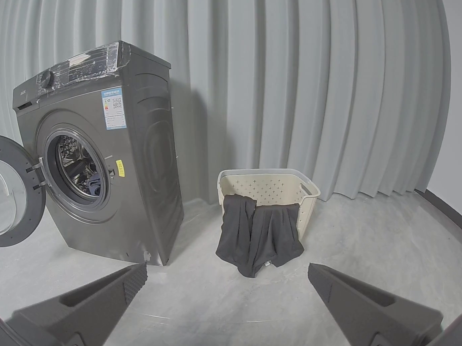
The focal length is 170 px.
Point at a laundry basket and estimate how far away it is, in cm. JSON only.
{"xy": [268, 186], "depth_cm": 82.0}
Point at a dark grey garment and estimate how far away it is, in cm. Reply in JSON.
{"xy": [232, 248], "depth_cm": 53.7}
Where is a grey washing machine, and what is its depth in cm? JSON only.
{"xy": [96, 128], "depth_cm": 42.8}
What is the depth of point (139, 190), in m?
0.514
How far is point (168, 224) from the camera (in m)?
0.741
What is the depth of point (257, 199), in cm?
85.0
